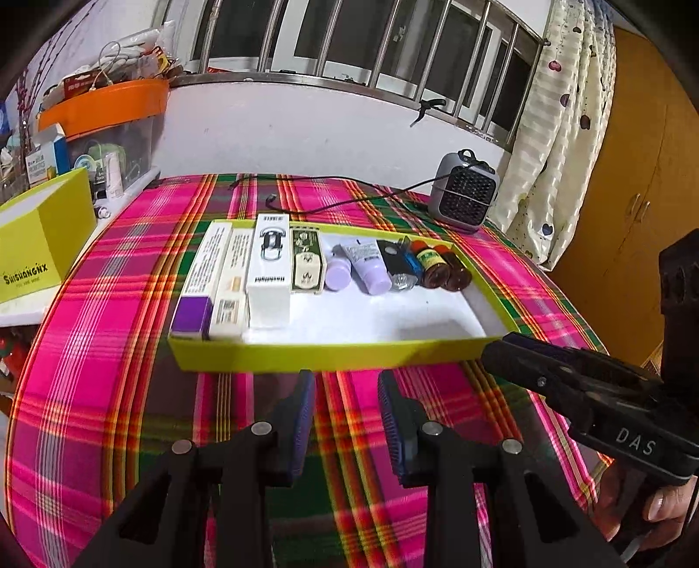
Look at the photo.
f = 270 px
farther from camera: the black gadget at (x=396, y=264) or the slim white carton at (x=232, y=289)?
black gadget

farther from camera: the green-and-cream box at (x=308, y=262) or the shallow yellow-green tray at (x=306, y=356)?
green-and-cream box

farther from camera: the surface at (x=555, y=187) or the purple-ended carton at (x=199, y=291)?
surface at (x=555, y=187)

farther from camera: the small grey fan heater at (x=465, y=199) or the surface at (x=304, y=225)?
small grey fan heater at (x=465, y=199)

